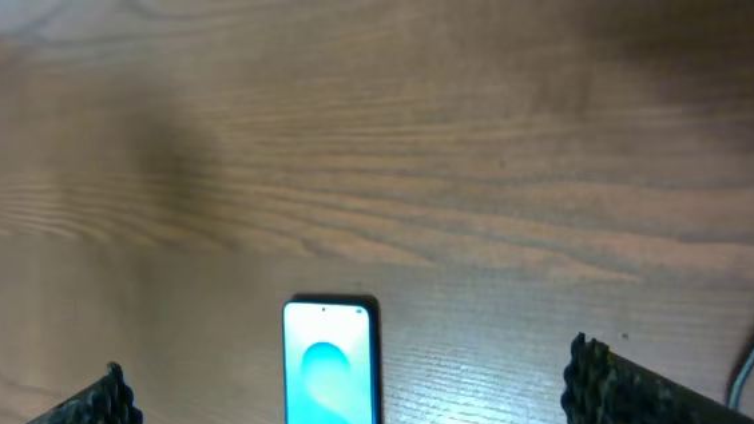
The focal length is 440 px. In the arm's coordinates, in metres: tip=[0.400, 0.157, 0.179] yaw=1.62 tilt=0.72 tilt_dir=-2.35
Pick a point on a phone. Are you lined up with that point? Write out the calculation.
Phone: at (332, 360)
Spot straight below the gripper: (498, 322)
Error right in the image: about -0.110 m
Error up in the image: about -0.033 m
Image right, in the arm's axes = (cos(yaw), sin(yaw)) = (cos(1.62), sin(1.62)) = (-0.049, 0.999)
Image up, in the arm's axes = (-sin(yaw), cos(yaw)) = (-0.999, -0.049)
Move = error right * image right + error up * image up = -0.110 * (-0.049, 0.999) + (-0.033) * (-0.999, -0.049) = (0.038, -0.108) m
New position = tip + move = (0.400, 0.157) + (0.038, -0.108) = (0.438, 0.049) m
Distance to move = sqrt(0.038^2 + (-0.108)^2) = 0.114 m
Lined up (within 0.02 m)? 0.114 >= 0.02, so no
